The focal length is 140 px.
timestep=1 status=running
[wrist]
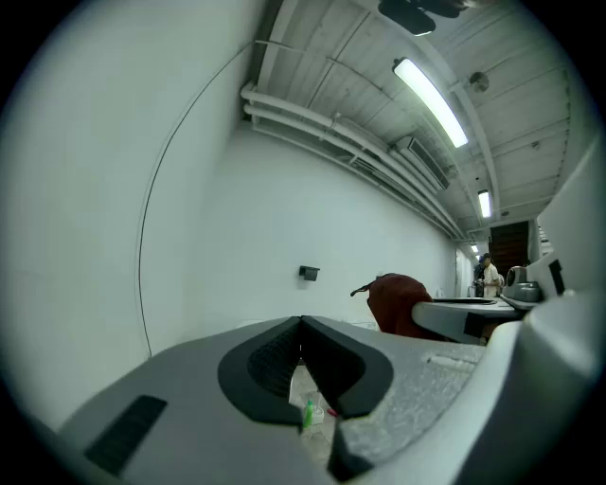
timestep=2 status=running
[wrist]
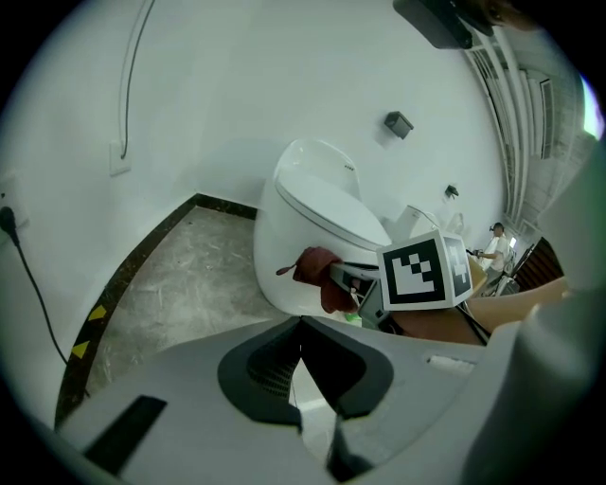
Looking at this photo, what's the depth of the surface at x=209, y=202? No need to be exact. ~0.9 m
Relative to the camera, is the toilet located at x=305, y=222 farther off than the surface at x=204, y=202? No
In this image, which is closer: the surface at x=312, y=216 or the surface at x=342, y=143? The surface at x=312, y=216
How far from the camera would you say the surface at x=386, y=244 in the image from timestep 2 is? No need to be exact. ~0.3 m
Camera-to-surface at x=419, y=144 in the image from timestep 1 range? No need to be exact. ~1.3 m
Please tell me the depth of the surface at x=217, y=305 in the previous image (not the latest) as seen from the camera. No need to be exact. ~1.1 m
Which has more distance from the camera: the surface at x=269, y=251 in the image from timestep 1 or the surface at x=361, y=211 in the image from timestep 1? The surface at x=361, y=211 in the image from timestep 1
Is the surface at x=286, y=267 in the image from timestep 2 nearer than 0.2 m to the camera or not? No
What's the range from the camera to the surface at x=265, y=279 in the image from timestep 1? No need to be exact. ~1.3 m
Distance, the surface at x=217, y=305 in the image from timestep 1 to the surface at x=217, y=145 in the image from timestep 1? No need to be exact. ~1.5 m
